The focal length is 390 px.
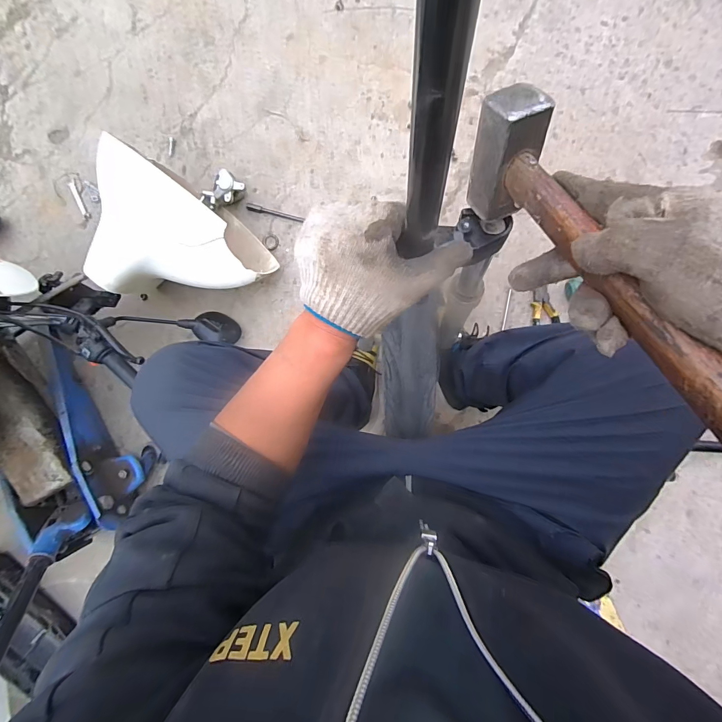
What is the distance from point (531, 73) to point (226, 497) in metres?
1.120

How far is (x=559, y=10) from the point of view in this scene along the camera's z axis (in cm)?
91.4

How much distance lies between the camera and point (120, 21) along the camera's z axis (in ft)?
3.331

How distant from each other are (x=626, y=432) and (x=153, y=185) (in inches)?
35.51

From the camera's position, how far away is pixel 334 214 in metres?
0.338

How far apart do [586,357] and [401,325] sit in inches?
9.05

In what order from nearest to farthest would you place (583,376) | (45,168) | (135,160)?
(583,376) < (135,160) < (45,168)

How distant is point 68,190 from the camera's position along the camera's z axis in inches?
40.60

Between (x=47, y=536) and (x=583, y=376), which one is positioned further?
(x=47, y=536)

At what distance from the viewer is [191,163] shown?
99.1 cm

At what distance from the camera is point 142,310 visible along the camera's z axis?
1008 mm

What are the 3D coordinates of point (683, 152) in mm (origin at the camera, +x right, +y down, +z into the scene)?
(747, -484, 899)

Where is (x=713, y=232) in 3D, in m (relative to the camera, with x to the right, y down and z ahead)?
(0.173, -0.063, 0.191)

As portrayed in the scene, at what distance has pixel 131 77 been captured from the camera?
1.012m

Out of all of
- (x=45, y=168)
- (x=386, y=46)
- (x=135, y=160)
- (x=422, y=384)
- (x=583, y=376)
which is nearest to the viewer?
(x=583, y=376)

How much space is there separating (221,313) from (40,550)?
63.8 cm

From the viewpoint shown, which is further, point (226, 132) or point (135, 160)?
point (226, 132)

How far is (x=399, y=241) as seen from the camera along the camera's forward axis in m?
0.321

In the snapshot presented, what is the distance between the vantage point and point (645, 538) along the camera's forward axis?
884mm

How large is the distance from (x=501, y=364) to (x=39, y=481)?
3.442 feet

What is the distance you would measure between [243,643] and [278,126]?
1054 mm

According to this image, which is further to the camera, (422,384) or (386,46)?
(386,46)

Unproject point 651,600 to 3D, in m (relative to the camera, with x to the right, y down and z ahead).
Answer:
(0.660, 0.543, 0.879)
